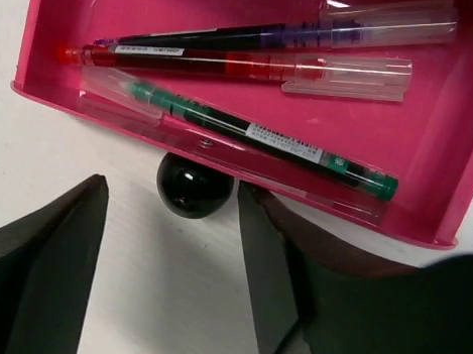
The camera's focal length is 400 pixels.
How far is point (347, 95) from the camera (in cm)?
15.2
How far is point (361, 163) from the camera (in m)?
0.15
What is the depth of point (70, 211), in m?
0.11
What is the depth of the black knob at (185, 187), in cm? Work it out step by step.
Actual size ~ 2.8 cm
Edge pixels: (157, 177), (224, 202)
Size in pixels = sqrt((224 - 157)**2 + (202 - 177)**2) = 72 px
Distance from the camera = focal length * actual size / size in pixels = 400 * 2.8 / 72 = 15.6 cm
